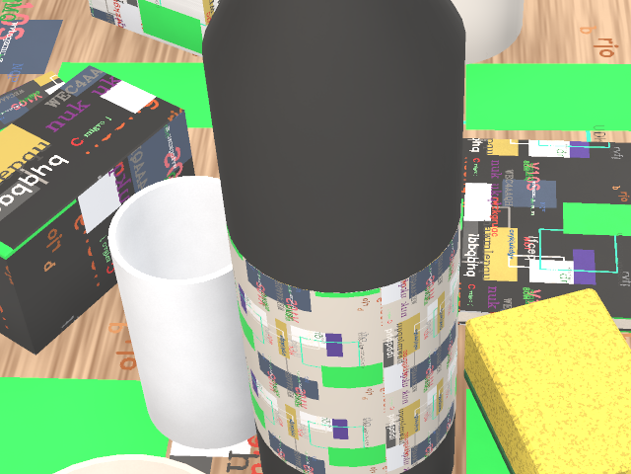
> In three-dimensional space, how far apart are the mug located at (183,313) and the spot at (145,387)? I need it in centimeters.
7 cm
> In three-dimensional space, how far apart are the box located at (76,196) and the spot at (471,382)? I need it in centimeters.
21 cm
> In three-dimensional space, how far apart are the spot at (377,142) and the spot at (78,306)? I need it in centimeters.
29 cm
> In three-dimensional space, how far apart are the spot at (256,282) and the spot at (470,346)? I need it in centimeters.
16 cm
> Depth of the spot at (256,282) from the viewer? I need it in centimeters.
49 cm
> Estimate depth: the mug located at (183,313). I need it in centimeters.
55 cm
